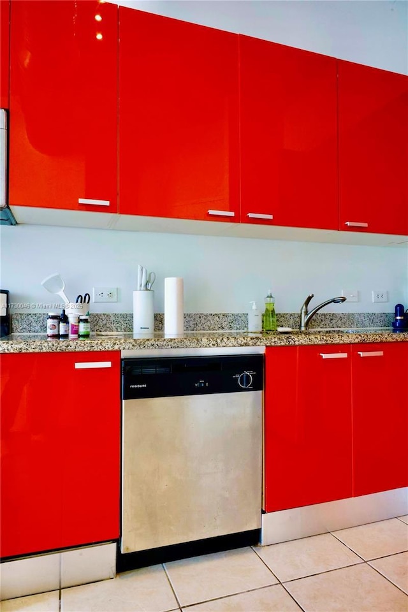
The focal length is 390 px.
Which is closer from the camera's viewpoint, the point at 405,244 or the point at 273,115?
the point at 273,115

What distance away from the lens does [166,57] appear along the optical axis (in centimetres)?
178

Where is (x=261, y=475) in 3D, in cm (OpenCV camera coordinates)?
(25, 73, 169)

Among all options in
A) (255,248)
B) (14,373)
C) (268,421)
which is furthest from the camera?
(255,248)

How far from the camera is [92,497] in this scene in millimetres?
1457

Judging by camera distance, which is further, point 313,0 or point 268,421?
point 313,0

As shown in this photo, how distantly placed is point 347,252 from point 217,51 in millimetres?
1390

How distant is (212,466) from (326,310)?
1.27 meters

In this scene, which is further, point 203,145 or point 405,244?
point 405,244

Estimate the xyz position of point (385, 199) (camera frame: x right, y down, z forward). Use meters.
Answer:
(1.02, -0.60, 2.21)

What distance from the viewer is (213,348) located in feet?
5.29

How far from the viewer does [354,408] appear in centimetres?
185

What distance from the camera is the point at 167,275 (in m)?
2.14

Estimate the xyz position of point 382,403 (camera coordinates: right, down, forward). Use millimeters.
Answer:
(869, 477, 1911)

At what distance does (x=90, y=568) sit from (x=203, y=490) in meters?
0.49

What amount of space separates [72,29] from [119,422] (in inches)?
64.1

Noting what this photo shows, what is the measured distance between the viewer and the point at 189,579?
1.49 metres

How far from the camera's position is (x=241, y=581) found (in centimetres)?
147

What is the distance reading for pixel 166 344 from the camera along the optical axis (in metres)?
1.54

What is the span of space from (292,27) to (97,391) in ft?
8.13

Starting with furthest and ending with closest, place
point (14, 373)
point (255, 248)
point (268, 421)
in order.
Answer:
point (255, 248) > point (268, 421) > point (14, 373)

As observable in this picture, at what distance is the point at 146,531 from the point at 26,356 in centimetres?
81

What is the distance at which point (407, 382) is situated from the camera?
1.96 metres
